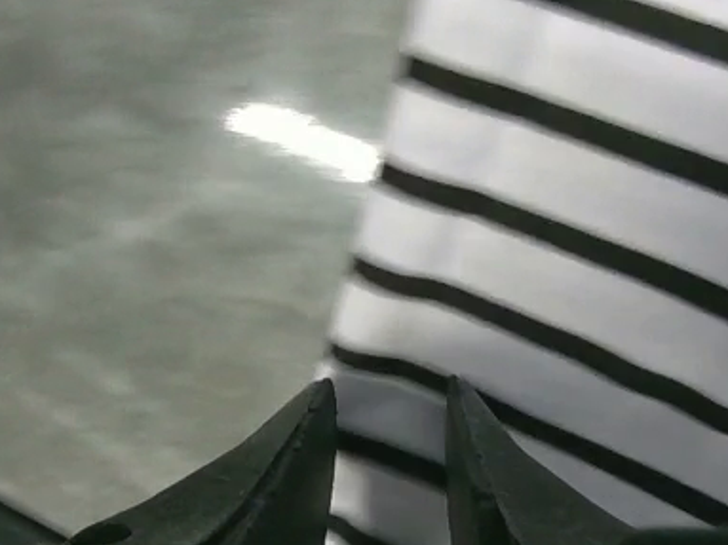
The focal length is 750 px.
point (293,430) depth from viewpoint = 114 millimeters
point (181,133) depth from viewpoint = 159 millimeters
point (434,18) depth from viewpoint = 133 millimeters
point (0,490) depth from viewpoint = 213 millimeters
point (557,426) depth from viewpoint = 143 millimeters
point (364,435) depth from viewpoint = 161 millimeters
